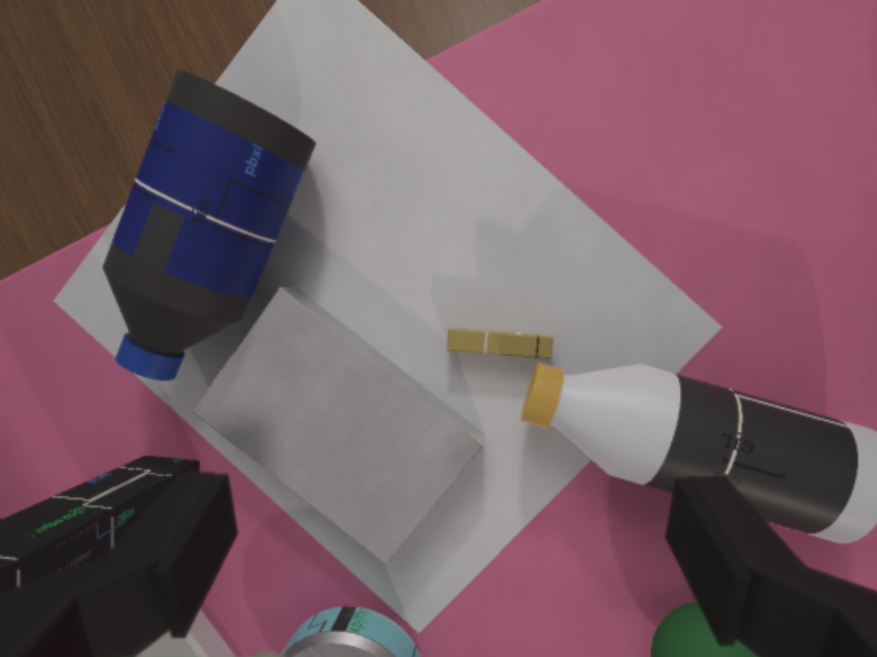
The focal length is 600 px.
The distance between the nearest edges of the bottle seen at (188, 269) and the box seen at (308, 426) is 6 millimeters.
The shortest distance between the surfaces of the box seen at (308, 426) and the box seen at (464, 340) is 25 millimeters.
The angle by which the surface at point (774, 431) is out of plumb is 53°.
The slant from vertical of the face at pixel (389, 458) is 90°.
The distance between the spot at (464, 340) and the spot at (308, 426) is 92 millimeters.
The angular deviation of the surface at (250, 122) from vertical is 59°.
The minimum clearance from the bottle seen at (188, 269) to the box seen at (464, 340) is 98 millimeters.
